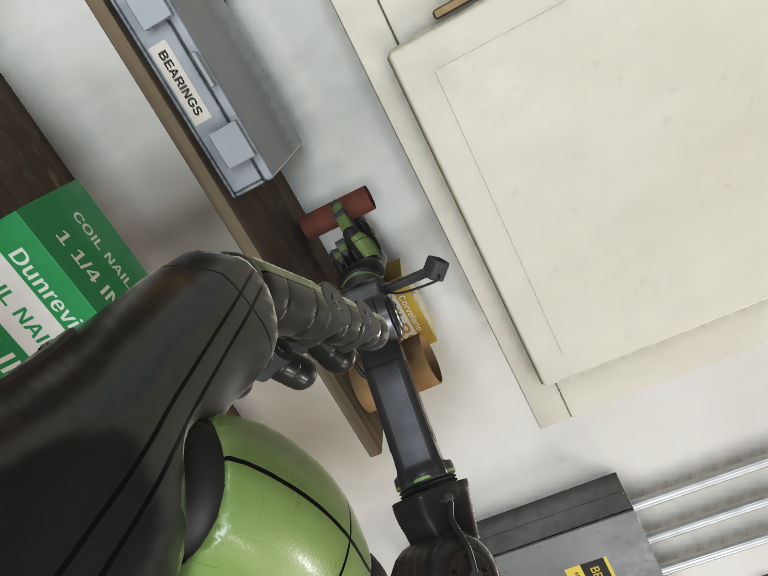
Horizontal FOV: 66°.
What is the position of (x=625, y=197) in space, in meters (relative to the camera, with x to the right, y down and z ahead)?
(0.241, -0.090, 0.587)

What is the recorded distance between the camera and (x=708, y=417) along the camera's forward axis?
107.3 centimetres

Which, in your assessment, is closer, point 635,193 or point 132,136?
point 635,193

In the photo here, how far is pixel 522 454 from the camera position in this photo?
1.12 meters

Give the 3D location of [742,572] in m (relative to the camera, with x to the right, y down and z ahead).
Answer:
(0.738, 0.585, 1.209)

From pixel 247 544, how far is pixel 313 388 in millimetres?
1004

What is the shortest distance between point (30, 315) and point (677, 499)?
3.786 ft

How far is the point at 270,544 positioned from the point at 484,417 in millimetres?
1036

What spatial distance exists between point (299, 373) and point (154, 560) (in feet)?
0.48

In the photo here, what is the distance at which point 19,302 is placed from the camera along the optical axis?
0.49m

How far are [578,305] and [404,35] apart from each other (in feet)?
1.08

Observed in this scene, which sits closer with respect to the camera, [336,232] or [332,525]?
[332,525]

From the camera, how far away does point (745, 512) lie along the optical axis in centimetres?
110.7

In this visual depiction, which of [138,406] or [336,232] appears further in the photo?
[336,232]

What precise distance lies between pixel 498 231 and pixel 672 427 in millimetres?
706

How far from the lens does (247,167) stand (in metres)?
0.68

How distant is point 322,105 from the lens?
891 mm

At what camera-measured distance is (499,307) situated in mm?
660

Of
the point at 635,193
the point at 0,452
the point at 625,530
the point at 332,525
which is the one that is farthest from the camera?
the point at 625,530

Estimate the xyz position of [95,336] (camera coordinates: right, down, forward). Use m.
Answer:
(-0.049, 0.008, 0.099)

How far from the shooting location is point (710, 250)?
1.985 feet

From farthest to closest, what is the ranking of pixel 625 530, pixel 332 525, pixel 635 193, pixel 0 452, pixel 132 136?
1. pixel 625 530
2. pixel 132 136
3. pixel 635 193
4. pixel 332 525
5. pixel 0 452

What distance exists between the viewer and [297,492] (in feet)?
0.32
